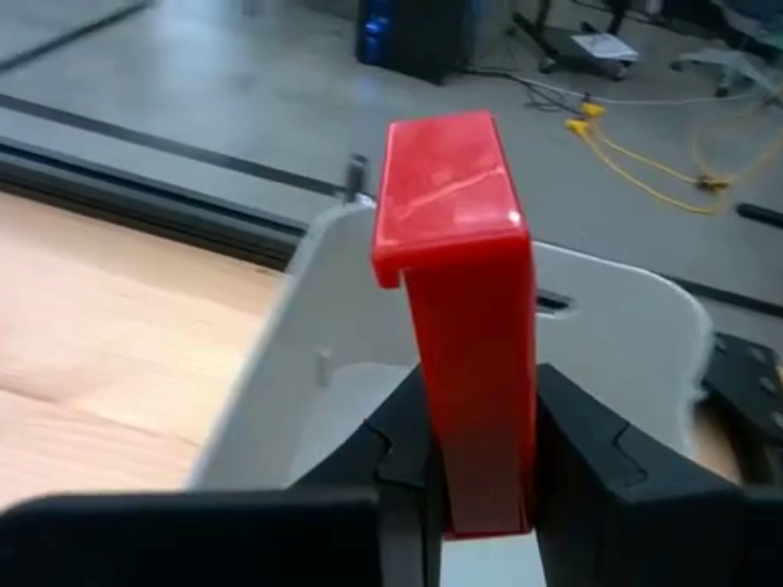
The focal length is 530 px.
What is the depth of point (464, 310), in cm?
6.2
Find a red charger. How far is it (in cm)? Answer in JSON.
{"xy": [449, 238], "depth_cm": 5.8}
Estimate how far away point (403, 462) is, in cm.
6.4
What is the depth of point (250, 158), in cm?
182.8
